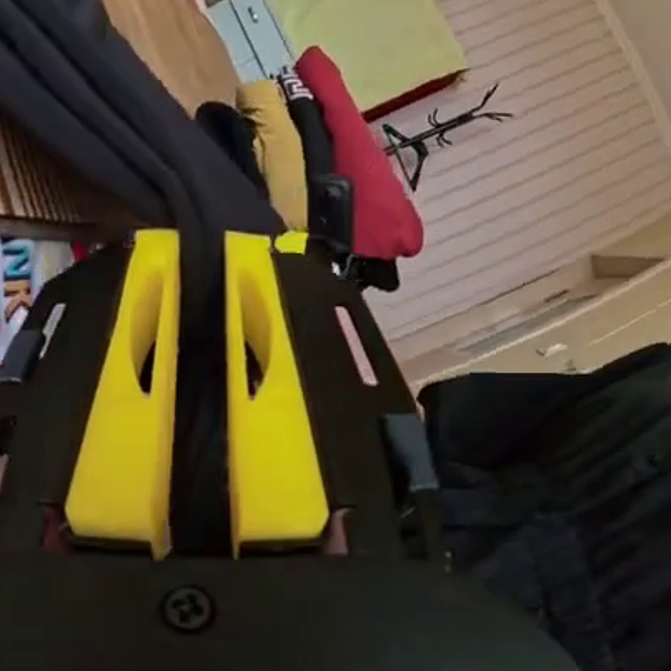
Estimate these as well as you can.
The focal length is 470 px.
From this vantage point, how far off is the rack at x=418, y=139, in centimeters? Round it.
Approx. 275 cm
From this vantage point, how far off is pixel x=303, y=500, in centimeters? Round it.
Approx. 7 cm
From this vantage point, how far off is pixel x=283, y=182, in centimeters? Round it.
Approx. 78 cm
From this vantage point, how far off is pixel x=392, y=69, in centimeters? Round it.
Approx. 247 cm
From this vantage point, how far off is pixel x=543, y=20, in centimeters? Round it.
Approx. 272 cm
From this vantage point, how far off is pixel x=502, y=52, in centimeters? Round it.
Approx. 276 cm
